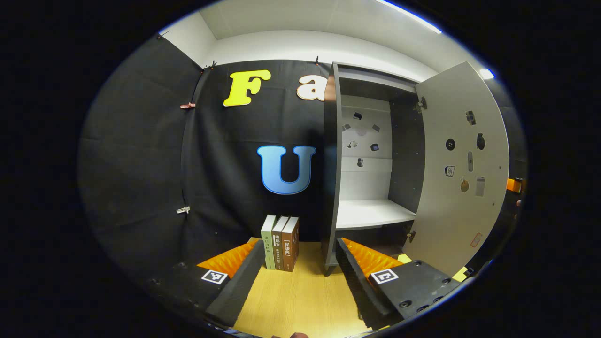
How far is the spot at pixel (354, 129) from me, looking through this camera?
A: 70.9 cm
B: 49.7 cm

A

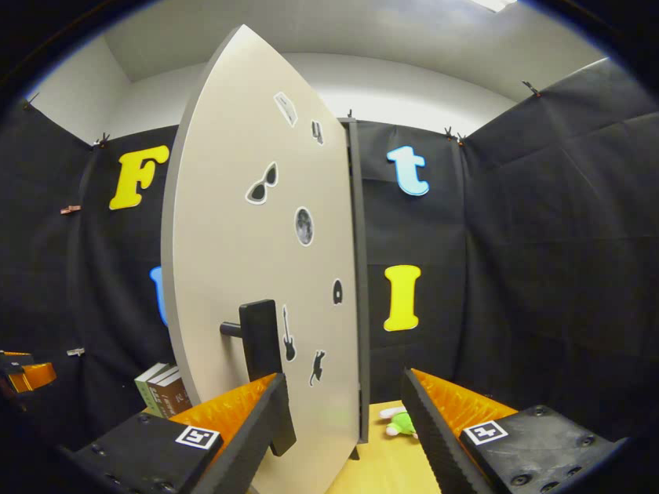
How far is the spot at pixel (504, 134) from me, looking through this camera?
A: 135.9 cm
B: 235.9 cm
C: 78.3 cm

C

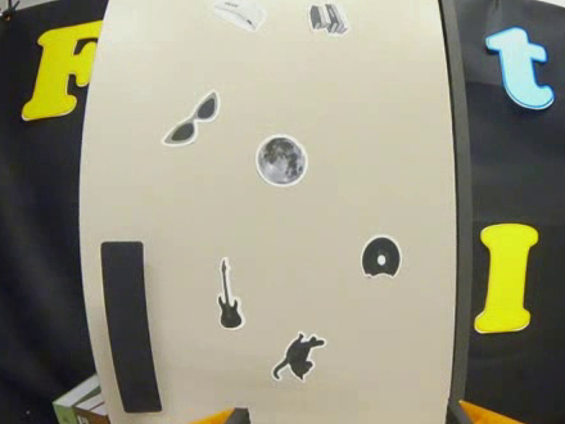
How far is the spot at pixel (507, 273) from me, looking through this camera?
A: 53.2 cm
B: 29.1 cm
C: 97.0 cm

C

